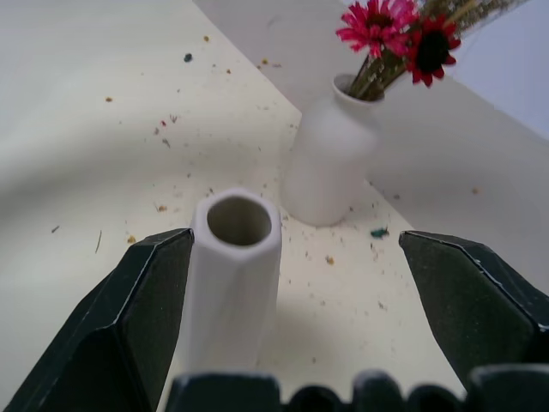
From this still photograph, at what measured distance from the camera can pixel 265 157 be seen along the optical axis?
0.41 metres

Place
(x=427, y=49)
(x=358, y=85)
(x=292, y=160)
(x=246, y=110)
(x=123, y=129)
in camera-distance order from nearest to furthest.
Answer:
(x=427, y=49), (x=358, y=85), (x=292, y=160), (x=123, y=129), (x=246, y=110)

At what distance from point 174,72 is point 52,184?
0.26 metres

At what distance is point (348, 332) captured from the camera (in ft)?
0.94

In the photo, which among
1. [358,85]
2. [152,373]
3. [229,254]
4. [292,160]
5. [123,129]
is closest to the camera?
[152,373]

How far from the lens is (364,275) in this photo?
328 mm

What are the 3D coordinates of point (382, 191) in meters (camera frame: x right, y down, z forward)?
(0.135, -0.015, 0.415)

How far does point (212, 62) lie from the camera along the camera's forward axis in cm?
54.3

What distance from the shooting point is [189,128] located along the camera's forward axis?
41.9 cm

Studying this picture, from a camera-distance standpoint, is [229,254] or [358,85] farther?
[358,85]

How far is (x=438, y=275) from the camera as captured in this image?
8.4 cm

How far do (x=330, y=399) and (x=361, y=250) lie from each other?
31.0 centimetres

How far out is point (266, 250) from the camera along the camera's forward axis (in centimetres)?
14.8

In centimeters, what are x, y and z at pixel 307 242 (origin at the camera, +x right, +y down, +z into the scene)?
(3.6, 3.8, 34.0)

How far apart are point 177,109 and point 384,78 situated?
0.912ft

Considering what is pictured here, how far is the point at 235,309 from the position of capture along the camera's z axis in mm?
167

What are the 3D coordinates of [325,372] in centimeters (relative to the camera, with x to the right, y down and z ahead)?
(4.1, 13.0, 26.0)

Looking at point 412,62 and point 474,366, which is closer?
point 474,366

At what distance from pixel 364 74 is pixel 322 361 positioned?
22.7 centimetres

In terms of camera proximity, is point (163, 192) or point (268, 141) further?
point (268, 141)

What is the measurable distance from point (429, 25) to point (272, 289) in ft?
0.66

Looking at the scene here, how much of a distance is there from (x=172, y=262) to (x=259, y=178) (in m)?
0.30

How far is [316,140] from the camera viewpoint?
11.47 inches
